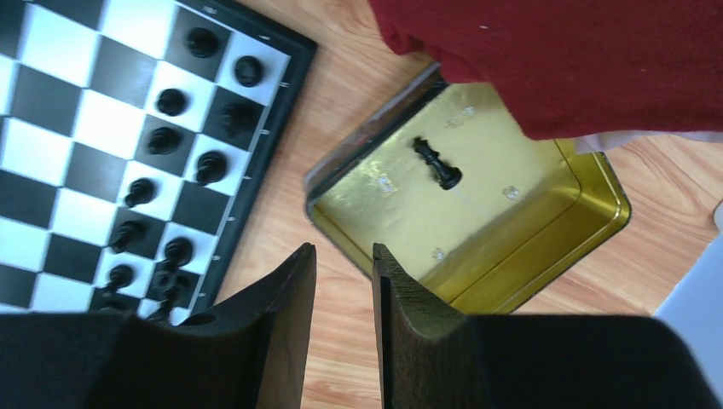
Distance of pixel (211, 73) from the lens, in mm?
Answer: 213 millimeters
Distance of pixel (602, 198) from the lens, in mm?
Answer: 280 millimeters
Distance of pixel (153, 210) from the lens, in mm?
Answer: 235 millimeters
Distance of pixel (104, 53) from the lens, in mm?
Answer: 200 millimeters
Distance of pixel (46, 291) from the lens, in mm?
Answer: 241 millimeters
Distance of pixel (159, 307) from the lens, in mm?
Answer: 259 millimeters
